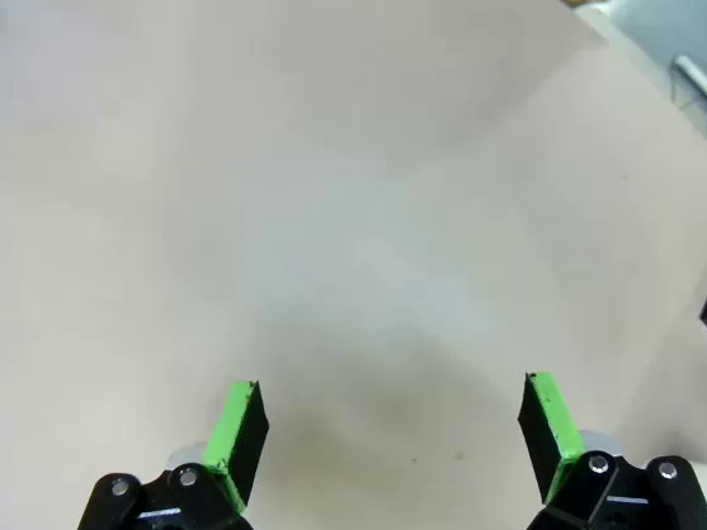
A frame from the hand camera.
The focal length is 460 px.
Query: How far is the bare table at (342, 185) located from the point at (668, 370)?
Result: The bare table at (342, 185) and the point at (668, 370) sit about 25.6 centimetres from each other.
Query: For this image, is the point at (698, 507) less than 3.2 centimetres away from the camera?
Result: No
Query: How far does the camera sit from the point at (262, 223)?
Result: From the lens, the point at (262, 223) is about 25.1 centimetres away.
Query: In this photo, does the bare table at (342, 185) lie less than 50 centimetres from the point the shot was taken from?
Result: Yes
